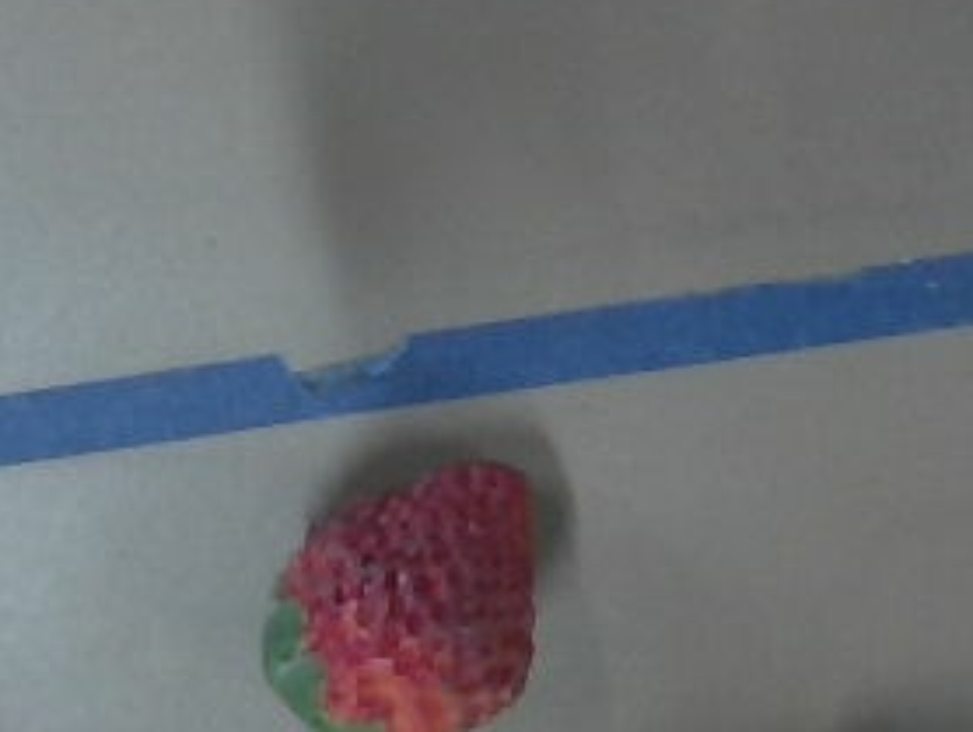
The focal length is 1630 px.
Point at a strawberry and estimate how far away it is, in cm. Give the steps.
Position in the image: (397, 642)
Edges: (278, 687), (533, 554)
Apparent size = √((533 − 278)² + (687 − 554)²) = 288 px
True size ≈ 3.5 cm
Depth = focal length × true size ÷ apparent size = 1630 × 3.5 ÷ 288 = 19.8 cm
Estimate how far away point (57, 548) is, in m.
0.216
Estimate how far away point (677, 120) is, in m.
0.201
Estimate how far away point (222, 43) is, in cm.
19.9
